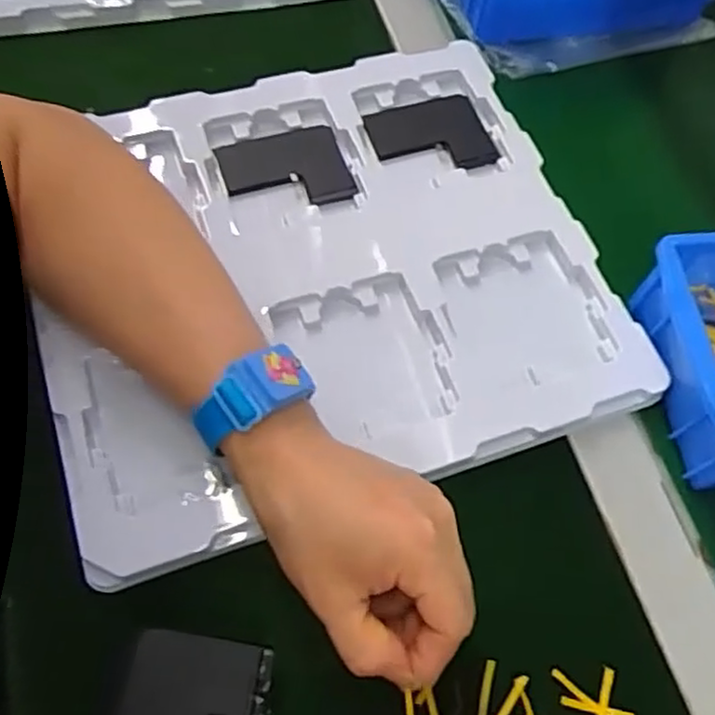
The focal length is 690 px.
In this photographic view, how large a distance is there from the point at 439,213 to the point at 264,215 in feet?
0.351

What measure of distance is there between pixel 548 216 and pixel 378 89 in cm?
14.3

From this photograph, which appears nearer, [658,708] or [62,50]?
[658,708]

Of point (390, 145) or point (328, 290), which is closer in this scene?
point (328, 290)

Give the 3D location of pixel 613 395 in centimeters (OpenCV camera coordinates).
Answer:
(14.1, 2.1, 38.2)

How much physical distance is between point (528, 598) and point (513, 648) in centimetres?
2.6

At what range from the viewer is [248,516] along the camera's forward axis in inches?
13.25

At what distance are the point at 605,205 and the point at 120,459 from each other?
41.8 centimetres

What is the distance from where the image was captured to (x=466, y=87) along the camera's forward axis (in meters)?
0.476

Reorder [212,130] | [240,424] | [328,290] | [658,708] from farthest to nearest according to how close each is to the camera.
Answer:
1. [212,130]
2. [328,290]
3. [658,708]
4. [240,424]

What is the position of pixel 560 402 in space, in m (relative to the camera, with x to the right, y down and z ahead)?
(0.111, 0.025, 0.377)

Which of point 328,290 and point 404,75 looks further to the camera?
point 404,75

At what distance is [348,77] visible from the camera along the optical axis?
0.464 metres

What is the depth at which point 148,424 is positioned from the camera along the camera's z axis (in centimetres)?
35.9

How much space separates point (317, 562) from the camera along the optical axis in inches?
11.20

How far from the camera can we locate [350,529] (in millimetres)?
280

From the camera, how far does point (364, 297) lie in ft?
1.313

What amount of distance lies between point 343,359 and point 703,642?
9.21 inches

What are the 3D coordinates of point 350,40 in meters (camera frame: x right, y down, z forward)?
(-0.005, -0.237, 0.518)

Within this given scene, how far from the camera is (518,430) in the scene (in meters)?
0.369

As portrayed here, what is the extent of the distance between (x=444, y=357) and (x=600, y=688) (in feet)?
0.593

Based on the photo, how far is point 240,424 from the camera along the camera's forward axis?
0.965 feet

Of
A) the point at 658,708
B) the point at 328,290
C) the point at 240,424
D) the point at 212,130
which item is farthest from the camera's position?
the point at 212,130
